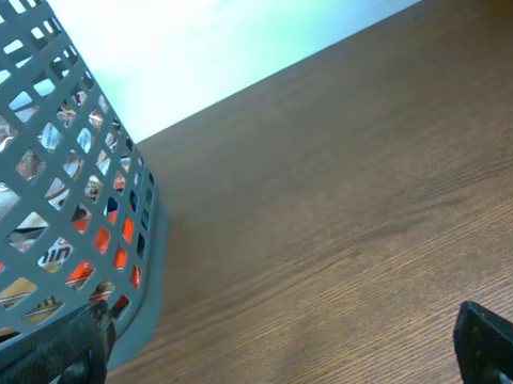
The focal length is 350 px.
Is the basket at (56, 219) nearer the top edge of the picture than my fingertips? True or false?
True
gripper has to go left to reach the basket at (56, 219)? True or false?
True
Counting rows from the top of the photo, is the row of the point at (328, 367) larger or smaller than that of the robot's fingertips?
Larger
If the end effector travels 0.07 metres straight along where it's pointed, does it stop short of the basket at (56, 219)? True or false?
True
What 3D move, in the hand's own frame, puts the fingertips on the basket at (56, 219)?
0.144 metres left, 0.035 metres down, 0.117 metres forward
